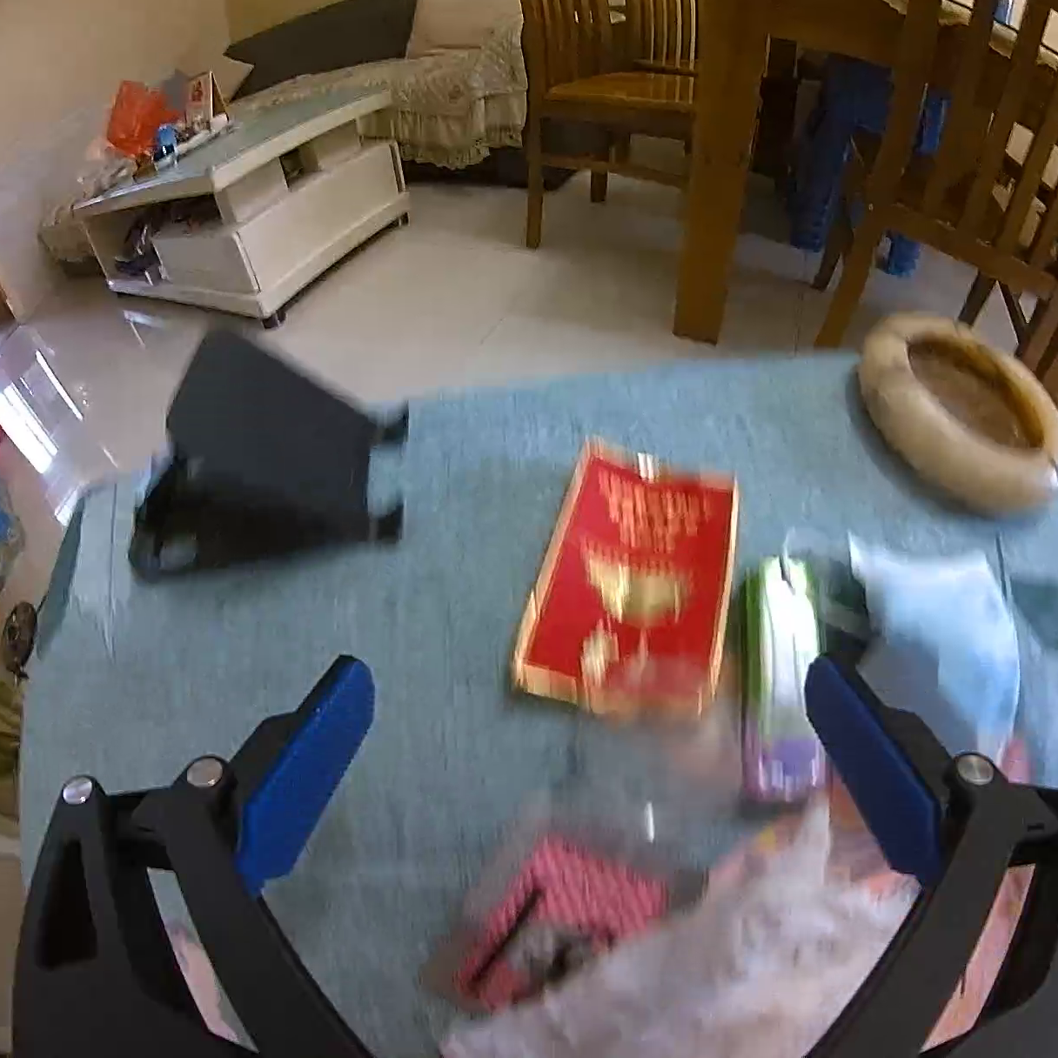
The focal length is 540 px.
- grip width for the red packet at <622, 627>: 0.06 metres
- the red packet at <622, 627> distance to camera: 0.18 metres
